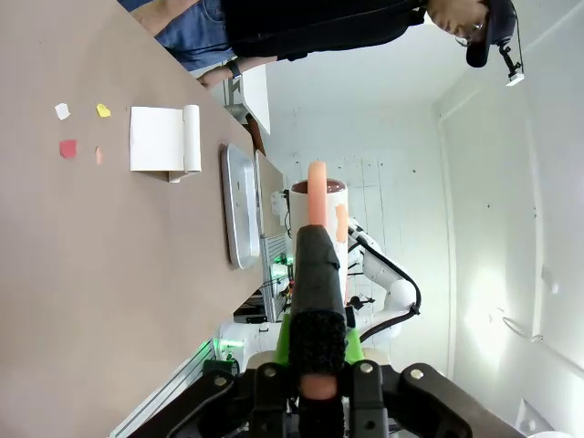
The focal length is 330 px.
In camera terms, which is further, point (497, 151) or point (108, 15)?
point (497, 151)

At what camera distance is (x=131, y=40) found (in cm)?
43.5

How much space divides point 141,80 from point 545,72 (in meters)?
2.45

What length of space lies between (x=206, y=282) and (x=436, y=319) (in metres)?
3.83

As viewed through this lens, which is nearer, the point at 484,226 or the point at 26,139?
the point at 26,139

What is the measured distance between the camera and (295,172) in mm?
4081

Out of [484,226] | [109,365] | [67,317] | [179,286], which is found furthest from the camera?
[484,226]

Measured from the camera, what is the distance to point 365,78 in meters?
3.33

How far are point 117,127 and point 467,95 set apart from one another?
3.46m

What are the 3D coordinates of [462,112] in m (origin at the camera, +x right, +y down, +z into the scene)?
(1.823, -1.192, 3.100)

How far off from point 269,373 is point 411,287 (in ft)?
3.75

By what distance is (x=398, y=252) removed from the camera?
3866mm

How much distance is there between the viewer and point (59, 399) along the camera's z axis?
0.813 ft

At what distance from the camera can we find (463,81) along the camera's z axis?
2941mm

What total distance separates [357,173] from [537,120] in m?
2.31

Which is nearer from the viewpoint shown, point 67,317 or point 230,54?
point 67,317

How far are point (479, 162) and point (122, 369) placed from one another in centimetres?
338.0

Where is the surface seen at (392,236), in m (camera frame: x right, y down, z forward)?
(1.214, 0.155, 3.877)

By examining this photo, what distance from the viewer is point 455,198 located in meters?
3.59

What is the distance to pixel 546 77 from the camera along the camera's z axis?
163.9cm

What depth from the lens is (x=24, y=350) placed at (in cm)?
21.9

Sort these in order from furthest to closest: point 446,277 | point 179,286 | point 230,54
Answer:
1. point 446,277
2. point 230,54
3. point 179,286

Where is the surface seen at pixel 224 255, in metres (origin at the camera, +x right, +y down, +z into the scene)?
(-0.178, 0.084, 0.852)
